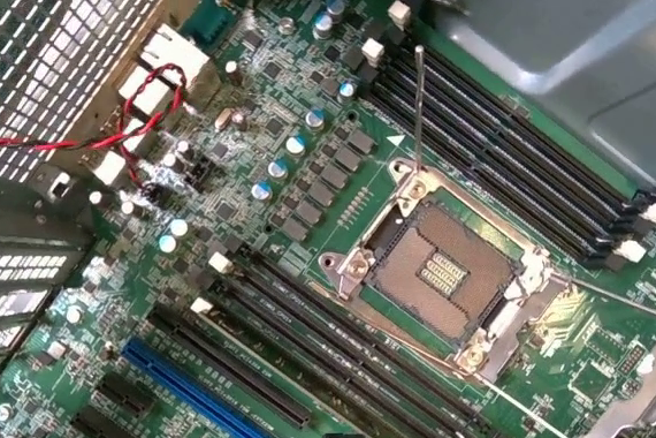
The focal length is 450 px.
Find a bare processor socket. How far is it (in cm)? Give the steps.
Position in the image: (441, 272)
Edge pixels: (394, 237), (491, 308)
Size in the image = √((491 − 394)² + (308 − 237)²) = 120 px
Actual size ≈ 5.8 cm
Depth = focal length × actual size ÷ size in the image = 450 × 5.8 ÷ 120 = 21.8 cm
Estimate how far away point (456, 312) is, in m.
0.218
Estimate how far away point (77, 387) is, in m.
0.219
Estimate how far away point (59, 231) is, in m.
0.197
